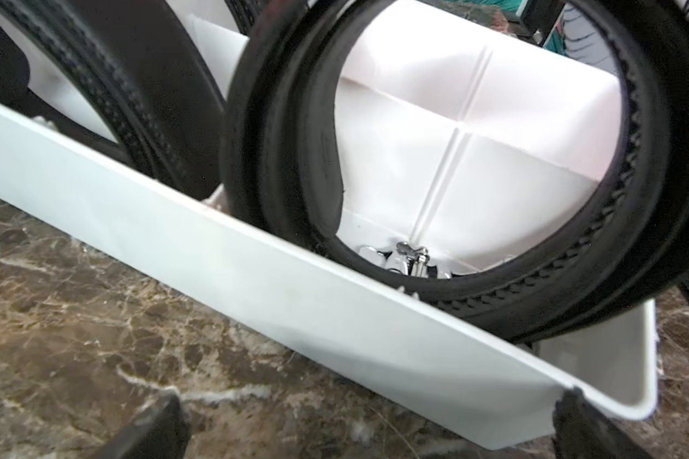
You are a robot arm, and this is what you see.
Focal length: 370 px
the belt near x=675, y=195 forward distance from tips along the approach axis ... 21 millimetres
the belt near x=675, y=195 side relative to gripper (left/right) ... right
